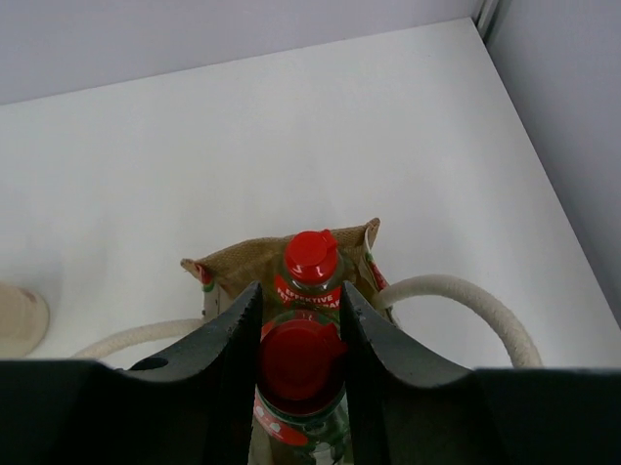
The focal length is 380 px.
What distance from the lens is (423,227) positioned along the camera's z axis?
0.424 m

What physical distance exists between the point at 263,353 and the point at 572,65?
0.457 m

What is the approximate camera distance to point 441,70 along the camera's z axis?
0.506m

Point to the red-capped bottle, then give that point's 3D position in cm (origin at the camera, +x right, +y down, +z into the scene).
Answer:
[298,364], at (-0.3, 3.9, 11.3)

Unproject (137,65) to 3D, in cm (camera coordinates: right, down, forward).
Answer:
(-23.4, -22.6, 51.7)

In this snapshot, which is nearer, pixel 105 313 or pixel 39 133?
pixel 105 313

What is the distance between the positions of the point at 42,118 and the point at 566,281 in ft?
2.231

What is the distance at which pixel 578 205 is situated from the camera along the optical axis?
0.426m

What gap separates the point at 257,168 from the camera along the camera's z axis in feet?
1.535

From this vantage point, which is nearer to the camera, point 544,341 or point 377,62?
point 544,341

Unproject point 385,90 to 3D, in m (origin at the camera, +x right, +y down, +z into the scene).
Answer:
(0.098, -0.185, 0.499)

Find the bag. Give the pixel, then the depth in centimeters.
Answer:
(238, 264), 27.7 centimeters

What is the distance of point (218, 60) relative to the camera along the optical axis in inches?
20.93

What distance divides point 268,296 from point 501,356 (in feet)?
0.813

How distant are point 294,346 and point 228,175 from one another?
379mm

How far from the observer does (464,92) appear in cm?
49.0

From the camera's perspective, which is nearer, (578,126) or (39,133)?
(578,126)

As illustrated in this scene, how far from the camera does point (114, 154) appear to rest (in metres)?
0.492

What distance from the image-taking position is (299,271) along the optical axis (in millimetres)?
209
